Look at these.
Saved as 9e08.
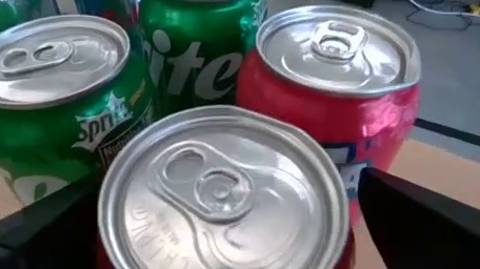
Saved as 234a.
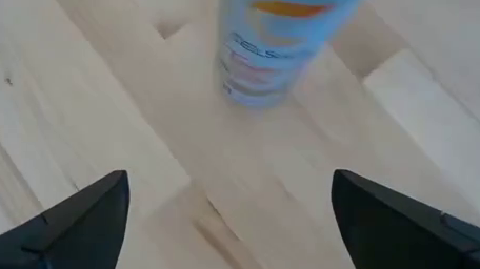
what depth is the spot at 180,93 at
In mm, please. about 249 mm
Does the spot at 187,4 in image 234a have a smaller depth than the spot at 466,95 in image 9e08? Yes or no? yes
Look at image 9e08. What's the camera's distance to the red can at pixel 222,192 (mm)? about 75 mm
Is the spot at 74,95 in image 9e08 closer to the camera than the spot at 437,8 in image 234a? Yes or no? yes
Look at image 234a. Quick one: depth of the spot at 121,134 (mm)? about 242 mm
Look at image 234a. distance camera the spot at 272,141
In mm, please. about 248 mm
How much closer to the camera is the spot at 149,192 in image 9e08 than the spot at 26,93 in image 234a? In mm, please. 165 mm
